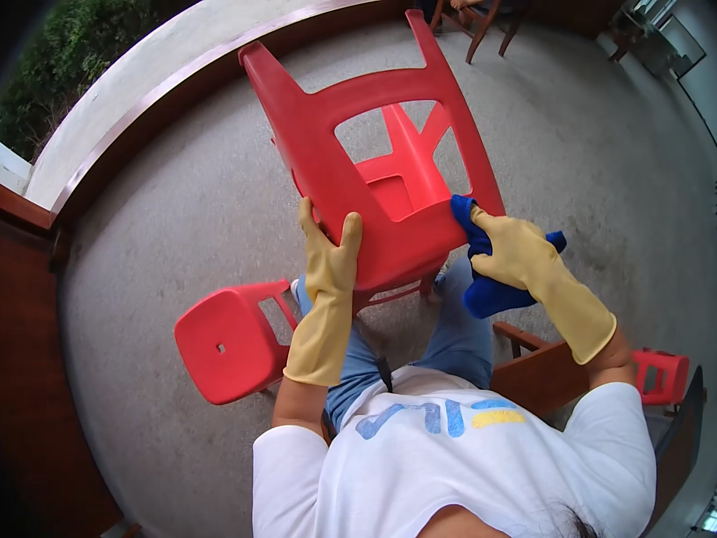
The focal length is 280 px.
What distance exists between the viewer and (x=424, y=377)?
0.47 m

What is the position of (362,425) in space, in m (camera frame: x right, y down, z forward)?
(0.001, 0.179, 0.280)

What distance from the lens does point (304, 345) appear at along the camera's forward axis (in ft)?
1.19

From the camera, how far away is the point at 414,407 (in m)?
0.28

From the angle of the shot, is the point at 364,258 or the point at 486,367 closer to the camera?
the point at 364,258

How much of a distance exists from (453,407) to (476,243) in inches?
8.51

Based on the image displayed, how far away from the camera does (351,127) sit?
1.30 meters

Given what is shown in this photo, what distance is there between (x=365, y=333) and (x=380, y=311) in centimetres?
11.1

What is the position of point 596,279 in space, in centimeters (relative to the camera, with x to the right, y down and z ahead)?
(145.7, 6.3, 122.2)

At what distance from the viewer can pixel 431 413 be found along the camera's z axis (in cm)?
26.2

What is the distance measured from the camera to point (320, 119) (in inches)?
13.59

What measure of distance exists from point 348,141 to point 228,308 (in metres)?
0.99

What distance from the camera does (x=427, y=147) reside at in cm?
63.4

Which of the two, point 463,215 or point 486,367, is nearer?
point 463,215

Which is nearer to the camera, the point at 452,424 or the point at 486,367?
the point at 452,424

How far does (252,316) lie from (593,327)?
71.5cm

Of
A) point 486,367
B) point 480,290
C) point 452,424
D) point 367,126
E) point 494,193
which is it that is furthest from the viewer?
point 367,126

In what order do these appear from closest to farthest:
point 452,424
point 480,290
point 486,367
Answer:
point 452,424, point 480,290, point 486,367

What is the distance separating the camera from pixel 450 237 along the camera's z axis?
0.37 m

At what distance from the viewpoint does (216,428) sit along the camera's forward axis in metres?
1.07

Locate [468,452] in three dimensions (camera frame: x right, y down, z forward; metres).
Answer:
(0.094, 0.164, 0.189)

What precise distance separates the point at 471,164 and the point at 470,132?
0.06 meters

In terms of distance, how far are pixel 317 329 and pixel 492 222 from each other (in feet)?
0.88
